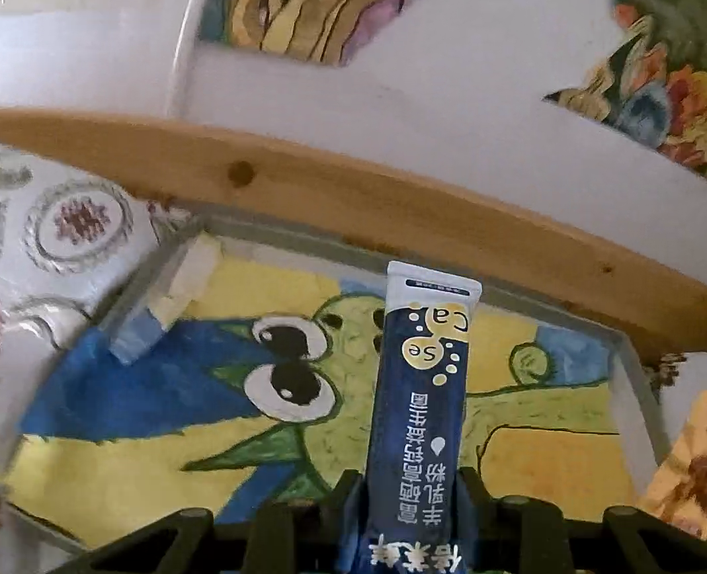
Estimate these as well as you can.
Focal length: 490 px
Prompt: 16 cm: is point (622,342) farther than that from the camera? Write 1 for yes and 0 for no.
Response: 1

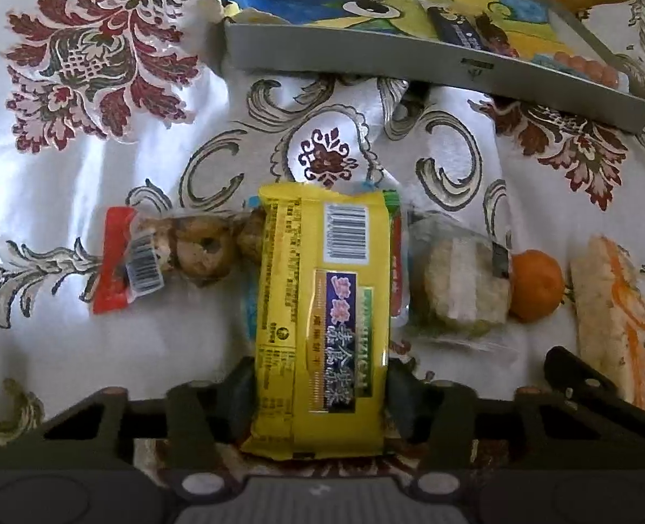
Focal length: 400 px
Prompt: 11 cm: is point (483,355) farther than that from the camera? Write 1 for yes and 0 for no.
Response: 1

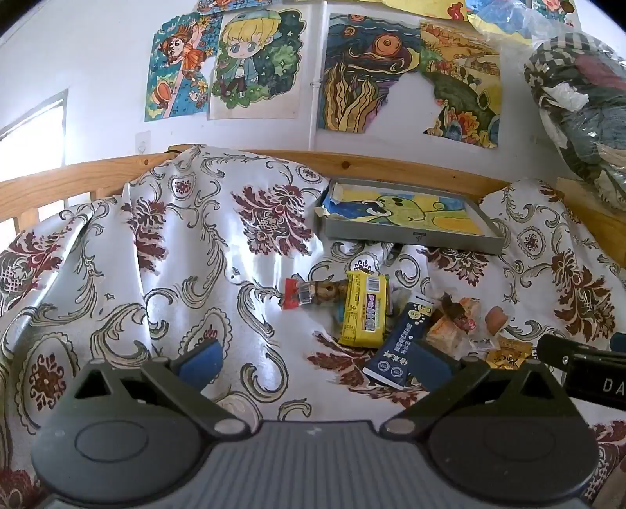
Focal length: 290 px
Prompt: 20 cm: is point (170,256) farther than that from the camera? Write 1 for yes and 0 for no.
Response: 1

